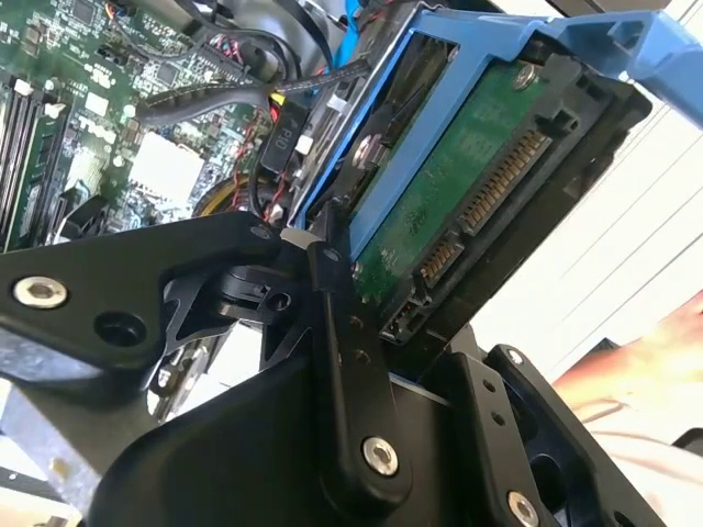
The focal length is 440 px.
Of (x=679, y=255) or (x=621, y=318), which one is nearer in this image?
(x=679, y=255)

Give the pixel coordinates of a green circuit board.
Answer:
(448, 165)

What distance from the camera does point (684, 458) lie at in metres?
0.636

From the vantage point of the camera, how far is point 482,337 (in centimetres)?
43.4

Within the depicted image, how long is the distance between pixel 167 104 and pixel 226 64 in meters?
0.168

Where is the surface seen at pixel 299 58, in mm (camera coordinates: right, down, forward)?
(-36, -143, 305)

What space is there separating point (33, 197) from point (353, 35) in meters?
0.274

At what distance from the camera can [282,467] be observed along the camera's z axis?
2.51 inches

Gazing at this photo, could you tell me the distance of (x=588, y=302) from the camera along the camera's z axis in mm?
416

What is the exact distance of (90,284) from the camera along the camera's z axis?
70 mm

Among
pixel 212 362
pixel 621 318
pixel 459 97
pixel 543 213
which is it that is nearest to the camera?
pixel 543 213

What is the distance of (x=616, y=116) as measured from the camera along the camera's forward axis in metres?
0.081

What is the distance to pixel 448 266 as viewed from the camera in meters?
0.103

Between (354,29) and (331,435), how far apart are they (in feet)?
0.664

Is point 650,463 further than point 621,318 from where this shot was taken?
Yes

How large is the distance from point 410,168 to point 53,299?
0.092 meters

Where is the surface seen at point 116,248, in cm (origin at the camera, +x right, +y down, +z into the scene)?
(-4.3, -0.2, 8.0)

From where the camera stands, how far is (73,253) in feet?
0.244
